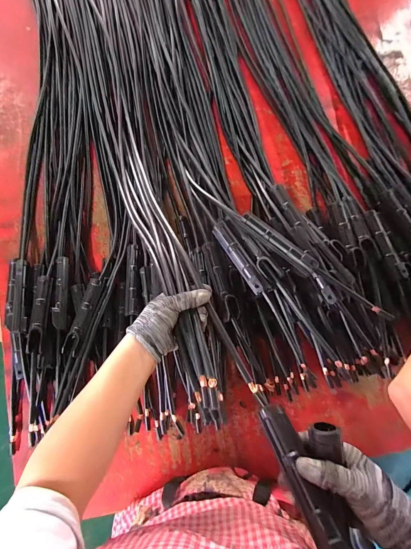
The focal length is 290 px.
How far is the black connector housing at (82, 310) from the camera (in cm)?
56.5
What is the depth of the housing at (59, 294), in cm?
58.5
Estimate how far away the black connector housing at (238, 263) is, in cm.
53.4
